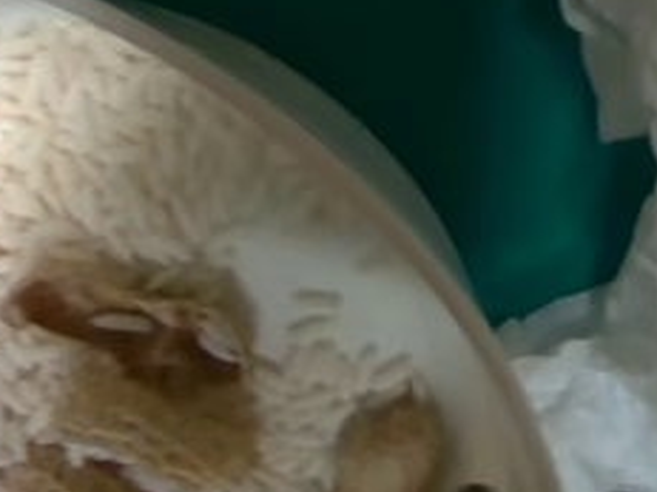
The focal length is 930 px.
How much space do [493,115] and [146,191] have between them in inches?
1.68

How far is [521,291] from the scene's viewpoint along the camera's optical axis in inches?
4.64

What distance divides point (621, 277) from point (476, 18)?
1.39 inches

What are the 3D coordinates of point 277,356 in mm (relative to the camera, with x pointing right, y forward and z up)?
(-6, 123, -14)

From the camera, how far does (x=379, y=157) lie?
0.112 metres

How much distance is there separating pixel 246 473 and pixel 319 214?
37 millimetres

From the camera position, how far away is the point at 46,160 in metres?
0.120

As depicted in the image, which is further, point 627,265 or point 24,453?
point 24,453

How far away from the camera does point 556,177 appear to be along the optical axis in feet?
0.367

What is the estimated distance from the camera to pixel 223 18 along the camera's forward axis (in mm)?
114

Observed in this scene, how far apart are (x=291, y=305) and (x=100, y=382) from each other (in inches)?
0.99

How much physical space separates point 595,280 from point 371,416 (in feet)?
0.112

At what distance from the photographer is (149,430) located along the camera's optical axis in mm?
126

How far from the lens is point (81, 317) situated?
0.404ft

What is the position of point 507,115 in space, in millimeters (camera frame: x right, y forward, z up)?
(22, 110, 16)

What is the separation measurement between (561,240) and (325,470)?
43mm

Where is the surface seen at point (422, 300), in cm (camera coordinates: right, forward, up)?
(1.2, 11.5, -0.7)

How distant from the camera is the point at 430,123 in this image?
0.370 feet

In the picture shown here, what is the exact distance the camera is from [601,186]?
0.111 metres
